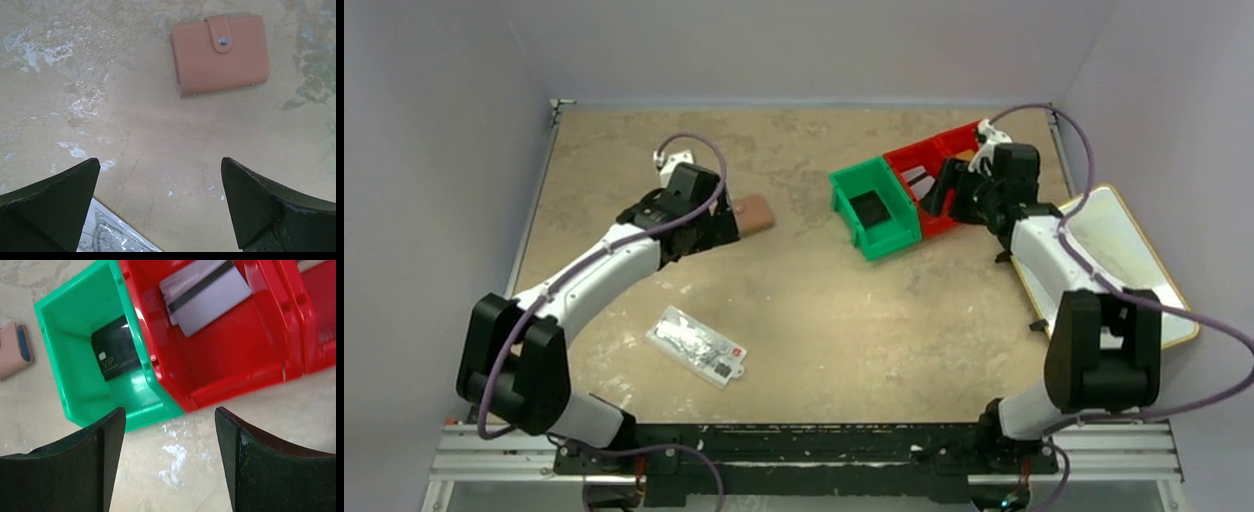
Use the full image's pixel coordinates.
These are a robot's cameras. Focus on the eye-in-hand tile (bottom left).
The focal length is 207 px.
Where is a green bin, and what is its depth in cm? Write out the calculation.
Pixel: (79, 307)
Edges: (67, 282), (131, 430)
Size in pixels = √((131 − 67)² + (430 − 282)²) = 161 px
True size ≈ 18.2 cm
Distance = focal length × true size / size in pixels = 207 × 18.2 / 161 = 23.4 cm
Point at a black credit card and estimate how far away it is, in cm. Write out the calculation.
Pixel: (113, 354)
Edges: (106, 325), (124, 373)
Size in pixels = √((124 − 106)² + (373 − 325)²) = 51 px
True size ≈ 7.3 cm
Distance = focal length × true size / size in pixels = 207 × 7.3 / 51 = 29.6 cm
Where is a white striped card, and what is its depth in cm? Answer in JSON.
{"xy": [205, 294], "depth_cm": 23.8}
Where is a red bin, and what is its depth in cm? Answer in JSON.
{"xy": [236, 354], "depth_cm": 23.4}
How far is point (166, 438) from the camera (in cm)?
27.5
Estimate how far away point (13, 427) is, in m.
0.384
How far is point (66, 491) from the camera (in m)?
0.067
